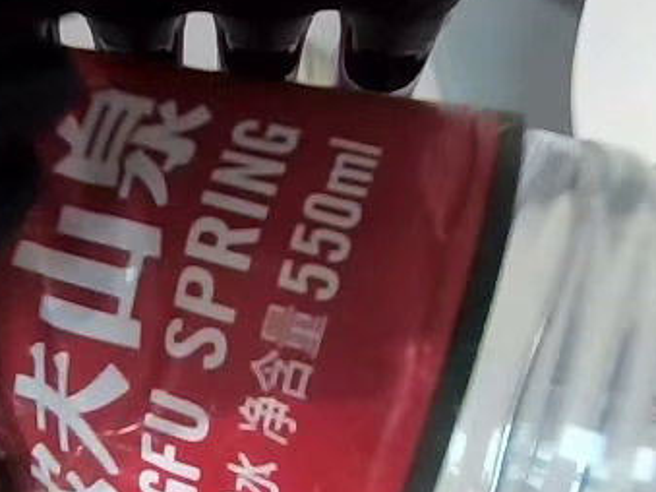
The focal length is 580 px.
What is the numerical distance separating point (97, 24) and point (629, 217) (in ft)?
0.233

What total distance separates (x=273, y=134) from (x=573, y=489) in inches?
2.08

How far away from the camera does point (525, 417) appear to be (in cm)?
6.7

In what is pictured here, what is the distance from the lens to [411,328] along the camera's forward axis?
6.9 cm

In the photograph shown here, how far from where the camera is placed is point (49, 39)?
5.2cm

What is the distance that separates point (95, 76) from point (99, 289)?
0.030 metres

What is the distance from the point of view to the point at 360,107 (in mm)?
81

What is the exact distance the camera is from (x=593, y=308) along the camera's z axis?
70 mm

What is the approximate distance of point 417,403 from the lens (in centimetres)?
6.7

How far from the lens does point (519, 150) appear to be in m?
0.078

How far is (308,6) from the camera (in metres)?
0.075

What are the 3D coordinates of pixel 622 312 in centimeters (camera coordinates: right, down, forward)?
(3.0, 0.7, 7.0)

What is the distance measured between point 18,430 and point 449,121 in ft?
0.229

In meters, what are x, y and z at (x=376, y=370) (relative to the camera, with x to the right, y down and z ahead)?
(0.005, 0.014, 0.068)

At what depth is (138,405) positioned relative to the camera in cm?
6.9

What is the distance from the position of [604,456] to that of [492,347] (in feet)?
0.051

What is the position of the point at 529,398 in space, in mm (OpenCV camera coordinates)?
(21, 17, 68)
